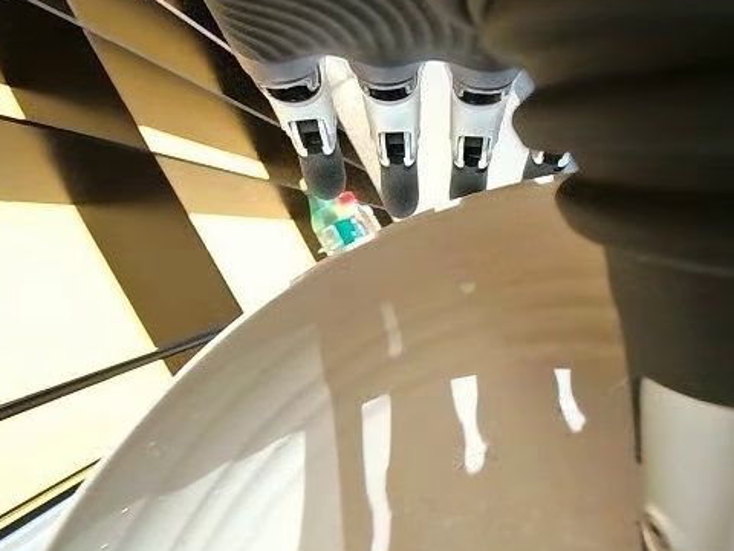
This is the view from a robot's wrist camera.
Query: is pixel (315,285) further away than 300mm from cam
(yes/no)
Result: no
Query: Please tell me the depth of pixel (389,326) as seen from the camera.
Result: about 128mm
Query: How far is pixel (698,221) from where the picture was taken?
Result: about 50mm
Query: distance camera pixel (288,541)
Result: about 114mm
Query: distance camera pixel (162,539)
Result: about 106mm
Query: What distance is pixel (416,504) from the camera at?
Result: about 118mm
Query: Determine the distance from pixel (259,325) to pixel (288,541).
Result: about 52mm
